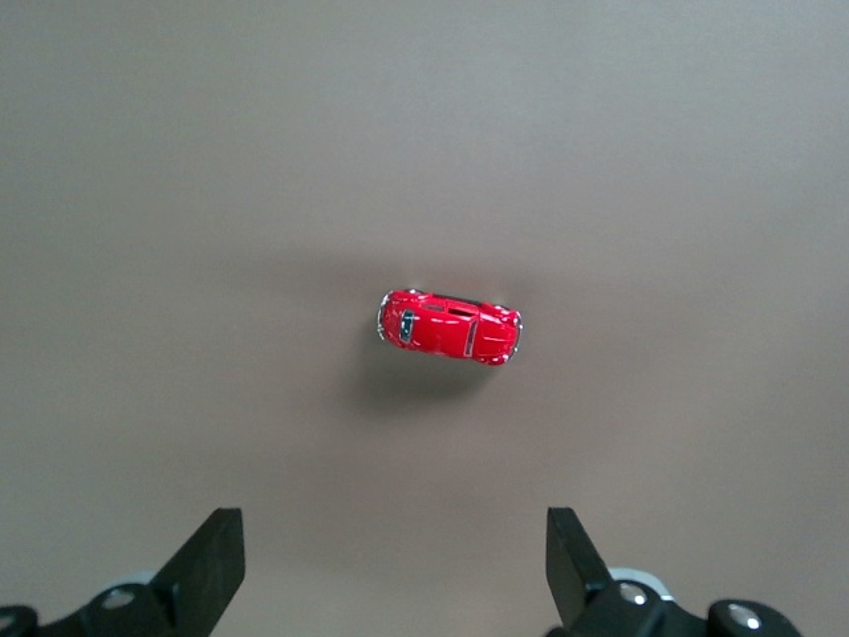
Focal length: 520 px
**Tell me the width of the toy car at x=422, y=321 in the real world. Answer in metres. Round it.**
~0.05 m.

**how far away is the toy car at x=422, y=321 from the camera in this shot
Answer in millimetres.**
~376 mm.

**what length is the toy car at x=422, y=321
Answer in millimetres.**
~109 mm.

